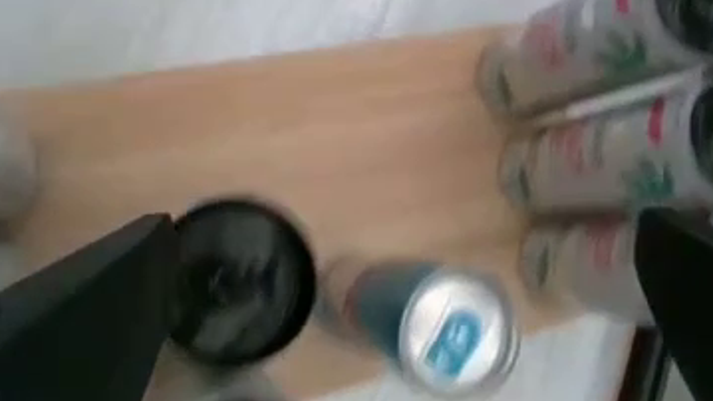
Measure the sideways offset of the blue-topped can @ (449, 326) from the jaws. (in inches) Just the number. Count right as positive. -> 1.2
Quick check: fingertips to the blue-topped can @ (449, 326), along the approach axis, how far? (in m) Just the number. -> 0.111
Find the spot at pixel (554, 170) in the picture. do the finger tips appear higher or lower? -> lower
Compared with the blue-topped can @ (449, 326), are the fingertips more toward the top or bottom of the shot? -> top
